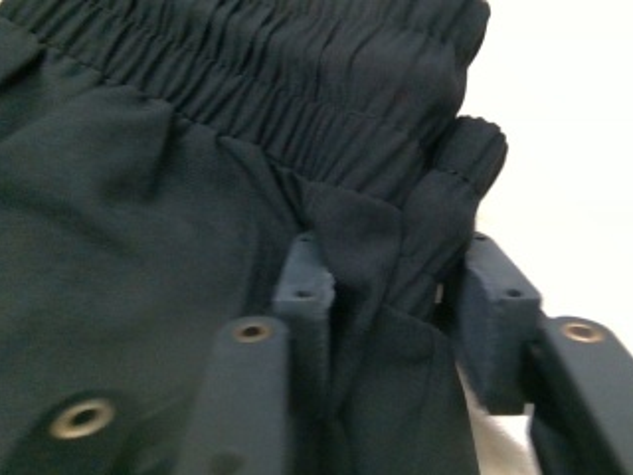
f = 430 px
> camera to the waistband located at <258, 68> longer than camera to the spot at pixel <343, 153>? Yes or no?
Yes
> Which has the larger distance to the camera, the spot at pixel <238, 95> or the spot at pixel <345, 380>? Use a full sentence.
Between the spot at pixel <345, 380> and the spot at pixel <238, 95>, the one that lies farther from the camera is the spot at pixel <238, 95>.
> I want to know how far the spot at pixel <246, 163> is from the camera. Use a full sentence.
The camera is separated from the spot at pixel <246, 163> by 12.4 cm.
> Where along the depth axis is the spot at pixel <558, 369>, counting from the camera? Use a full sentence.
The camera sees the spot at pixel <558, 369> at a depth of 6.2 cm.
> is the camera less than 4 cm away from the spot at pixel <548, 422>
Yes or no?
No
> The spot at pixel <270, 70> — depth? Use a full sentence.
By my estimate, the spot at pixel <270, 70> is 12.3 cm from the camera.
